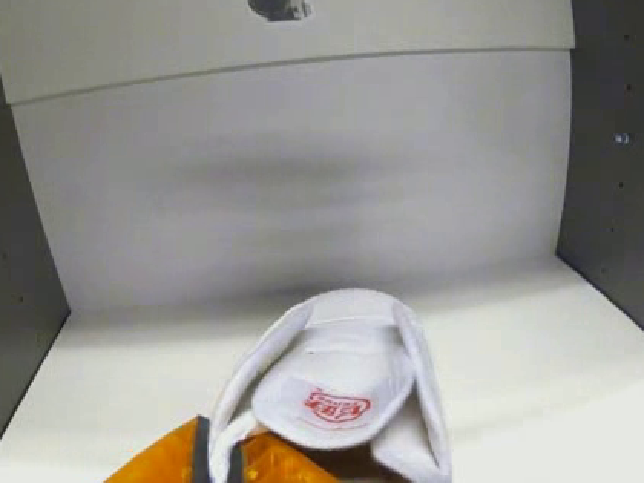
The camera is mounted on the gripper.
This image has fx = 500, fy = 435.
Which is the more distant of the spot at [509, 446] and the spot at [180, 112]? The spot at [180, 112].
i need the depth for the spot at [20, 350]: 22.8 centimeters.
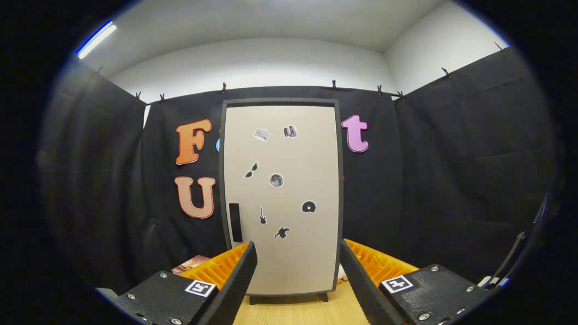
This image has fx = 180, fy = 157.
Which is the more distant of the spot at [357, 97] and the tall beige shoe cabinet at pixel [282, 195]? The spot at [357, 97].
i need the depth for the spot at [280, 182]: 53.7 centimeters.
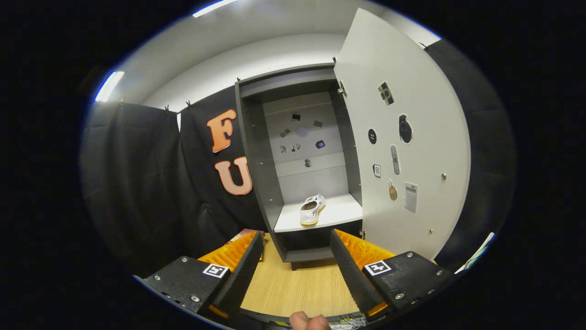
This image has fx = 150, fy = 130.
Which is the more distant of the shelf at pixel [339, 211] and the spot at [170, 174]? The spot at [170, 174].
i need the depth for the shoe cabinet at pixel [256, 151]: 51.2 centimeters.
